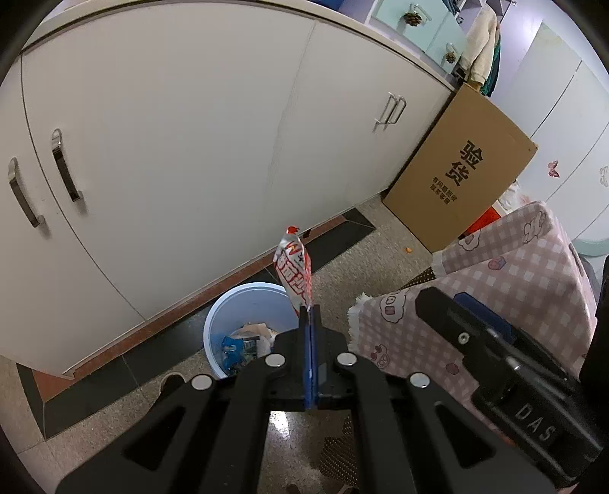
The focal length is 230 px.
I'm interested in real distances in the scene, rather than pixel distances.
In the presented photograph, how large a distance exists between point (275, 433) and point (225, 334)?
349mm

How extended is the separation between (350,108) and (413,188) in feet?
2.61

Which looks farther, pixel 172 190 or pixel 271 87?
pixel 172 190

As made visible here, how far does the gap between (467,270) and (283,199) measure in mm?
462

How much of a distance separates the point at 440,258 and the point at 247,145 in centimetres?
44.2

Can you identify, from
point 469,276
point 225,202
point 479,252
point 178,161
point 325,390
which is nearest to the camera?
point 325,390

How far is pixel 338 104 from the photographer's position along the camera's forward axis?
16.49 inches

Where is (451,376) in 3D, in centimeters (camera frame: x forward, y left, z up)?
(26.5, -21.7, -18.4)

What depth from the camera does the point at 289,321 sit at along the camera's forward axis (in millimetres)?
578

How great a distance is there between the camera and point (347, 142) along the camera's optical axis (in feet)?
1.88

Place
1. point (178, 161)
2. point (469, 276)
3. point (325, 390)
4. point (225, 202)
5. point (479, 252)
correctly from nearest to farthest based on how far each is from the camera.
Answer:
point (325, 390), point (469, 276), point (178, 161), point (479, 252), point (225, 202)

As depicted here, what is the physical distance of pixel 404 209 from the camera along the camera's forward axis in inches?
47.13

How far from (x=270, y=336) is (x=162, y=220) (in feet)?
1.44

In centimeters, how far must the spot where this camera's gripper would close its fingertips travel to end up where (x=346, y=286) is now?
78.9

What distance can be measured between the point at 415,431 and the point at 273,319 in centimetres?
59.8

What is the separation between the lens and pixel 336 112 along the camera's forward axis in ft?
1.44

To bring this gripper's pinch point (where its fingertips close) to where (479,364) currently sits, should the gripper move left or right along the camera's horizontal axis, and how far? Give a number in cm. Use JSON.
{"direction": "right", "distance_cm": 7.4}

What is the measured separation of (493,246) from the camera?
31.8 centimetres

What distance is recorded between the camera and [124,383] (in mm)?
469

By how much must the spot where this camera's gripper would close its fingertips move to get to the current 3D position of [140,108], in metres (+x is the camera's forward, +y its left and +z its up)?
(0.047, 0.190, 0.202)

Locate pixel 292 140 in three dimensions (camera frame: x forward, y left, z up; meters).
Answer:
(0.429, 0.028, 0.226)

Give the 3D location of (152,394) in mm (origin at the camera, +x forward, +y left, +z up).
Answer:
(490, 457, -419)

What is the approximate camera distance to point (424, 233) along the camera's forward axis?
1.17 metres

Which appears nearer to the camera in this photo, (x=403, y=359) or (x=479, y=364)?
(x=479, y=364)

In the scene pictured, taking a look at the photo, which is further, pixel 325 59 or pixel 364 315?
pixel 364 315

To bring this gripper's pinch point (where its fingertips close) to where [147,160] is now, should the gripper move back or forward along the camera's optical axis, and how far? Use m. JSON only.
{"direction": "forward", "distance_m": 0.112}

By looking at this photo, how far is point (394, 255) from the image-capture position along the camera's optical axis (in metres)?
1.07
